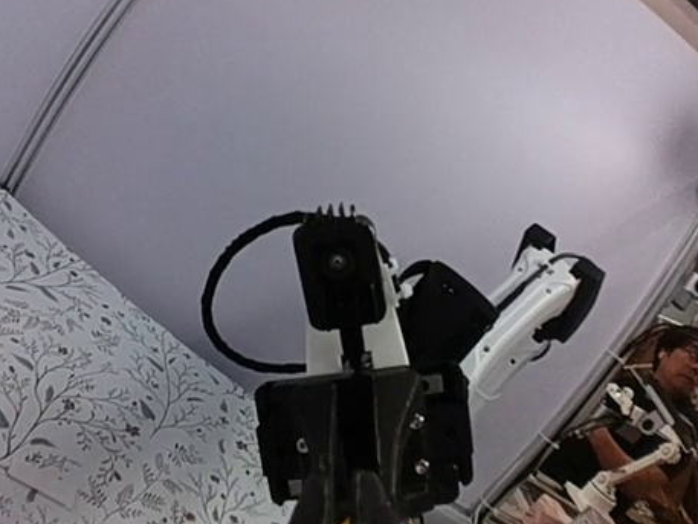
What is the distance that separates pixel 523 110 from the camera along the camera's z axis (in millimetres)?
766

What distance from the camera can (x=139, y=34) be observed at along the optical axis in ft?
2.54

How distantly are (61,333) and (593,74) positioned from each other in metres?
0.87

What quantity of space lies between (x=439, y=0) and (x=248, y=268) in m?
0.53

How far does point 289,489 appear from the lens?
240 millimetres

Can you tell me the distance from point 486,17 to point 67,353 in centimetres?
76.7

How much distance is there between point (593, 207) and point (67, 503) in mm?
807

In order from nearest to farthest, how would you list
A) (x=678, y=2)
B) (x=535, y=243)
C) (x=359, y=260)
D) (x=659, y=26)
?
1. (x=359, y=260)
2. (x=535, y=243)
3. (x=659, y=26)
4. (x=678, y=2)

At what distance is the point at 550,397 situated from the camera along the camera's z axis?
0.82 m

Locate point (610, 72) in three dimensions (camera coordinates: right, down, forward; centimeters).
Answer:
(43.6, -30.8, 75.1)

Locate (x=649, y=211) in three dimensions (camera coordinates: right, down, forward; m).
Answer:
(0.506, -0.078, 0.776)

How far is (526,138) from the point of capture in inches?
30.34

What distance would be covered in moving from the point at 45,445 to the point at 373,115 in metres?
0.63

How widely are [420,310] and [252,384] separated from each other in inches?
22.32

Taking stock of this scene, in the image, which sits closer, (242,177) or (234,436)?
(234,436)

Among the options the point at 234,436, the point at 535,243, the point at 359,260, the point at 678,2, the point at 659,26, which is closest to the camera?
the point at 359,260

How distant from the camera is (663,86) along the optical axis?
74.9cm

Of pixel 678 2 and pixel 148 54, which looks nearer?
pixel 148 54

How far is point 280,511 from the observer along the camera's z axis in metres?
0.56

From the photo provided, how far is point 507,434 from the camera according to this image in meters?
0.83

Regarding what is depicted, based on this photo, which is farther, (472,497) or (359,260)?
(472,497)

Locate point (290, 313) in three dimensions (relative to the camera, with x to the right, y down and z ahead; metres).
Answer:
(-0.091, 0.082, 0.814)

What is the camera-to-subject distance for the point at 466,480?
240 mm
